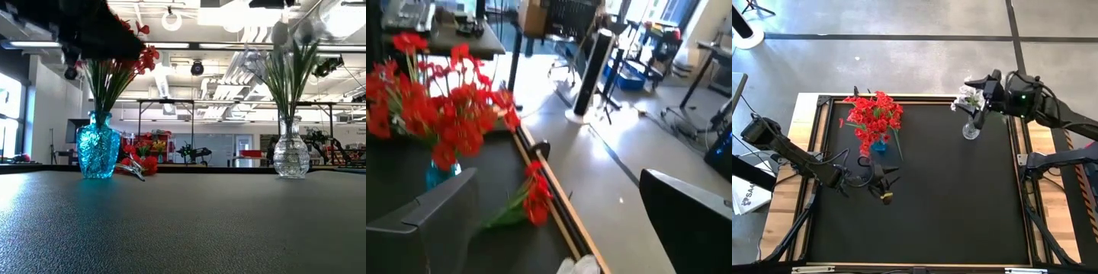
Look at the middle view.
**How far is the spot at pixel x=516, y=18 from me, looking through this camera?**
It's 247 cm away.

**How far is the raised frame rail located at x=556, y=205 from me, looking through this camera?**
It's 60 cm away.

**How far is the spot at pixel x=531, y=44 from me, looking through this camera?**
It's 406 cm away.

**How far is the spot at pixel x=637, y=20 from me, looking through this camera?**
It's 389 cm away.

